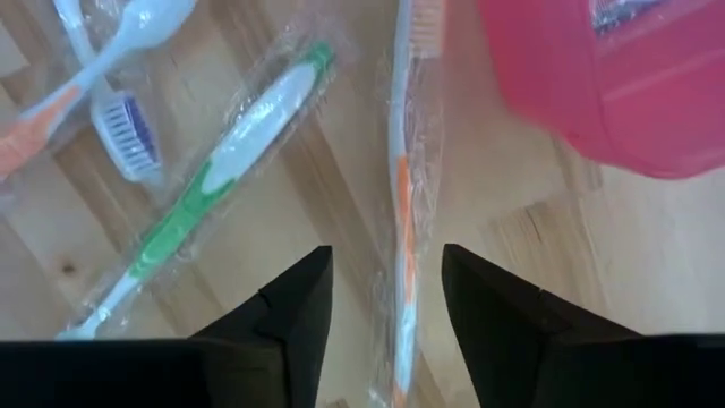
What left-right shift would put the TCP in line with the orange toothbrush located at (401,193)?
right by 0.6 centimetres
whats the distance to the pink bin located at (617,85) from the gripper fingers
(A) 11.4 centimetres
(B) 5.7 centimetres
(C) 2.9 centimetres
(D) 1.5 centimetres
A
Please estimate how far the orange toothbrush located at (401,193) lies ahead of the gripper tips along its pointing axis.
(A) 7.1 centimetres
(B) 2.2 centimetres
(C) 4.8 centimetres
(D) 3.2 centimetres
C
Homework: in the wrist camera image, how far above or below the gripper axis is the orange toothbrush located at (401,193)?
up by 0.6 centimetres
